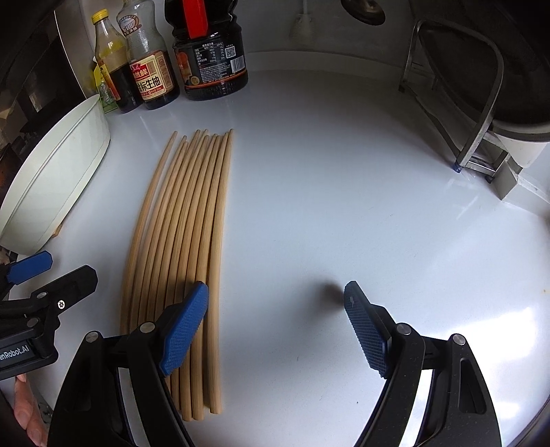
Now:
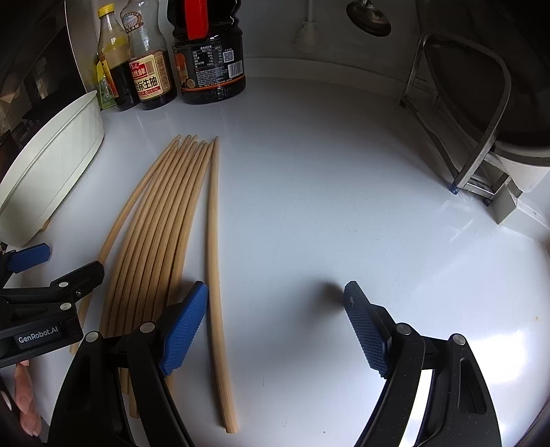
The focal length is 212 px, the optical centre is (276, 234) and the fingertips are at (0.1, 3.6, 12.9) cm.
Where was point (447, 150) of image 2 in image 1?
[448, 131]
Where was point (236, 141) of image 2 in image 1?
[243, 135]
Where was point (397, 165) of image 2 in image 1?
[400, 149]
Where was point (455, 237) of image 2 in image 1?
[460, 215]
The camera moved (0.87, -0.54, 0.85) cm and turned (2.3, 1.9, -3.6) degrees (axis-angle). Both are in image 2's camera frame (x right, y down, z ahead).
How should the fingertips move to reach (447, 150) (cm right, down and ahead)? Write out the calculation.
In image 1: (448, 131)
Lens distortion: too large to triangulate
Estimated depth ≈ 17.3 cm
Right of the camera ≈ 20.2 cm
Down from the camera ≈ -9.8 cm
Offset = (right, down, depth) - fingertips = (20.2, -9.8, 17.3) - (0.1, 3.6, 12.9) = (20.1, -13.4, 4.4) cm
Is that point where the fingertips would close? no
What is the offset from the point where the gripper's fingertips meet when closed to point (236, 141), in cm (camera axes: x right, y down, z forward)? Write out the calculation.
In image 1: (243, 135)
Lens distortion: small
Without the rotation = (243, 135) rotated by (-2.3, -1.9, 3.6) degrees = (242, 143)
Parallax in x = 242 - 236 = 6 px, too small to triangulate
Estimated depth ≈ 19.5 cm
Right of the camera ≈ -4.0 cm
Down from the camera ≈ -9.3 cm
Offset = (right, down, depth) - fingertips = (-4.0, -9.3, 19.5) - (0.1, 3.6, 12.9) = (-4.1, -12.9, 6.6) cm
Is that point where the fingertips would close? no
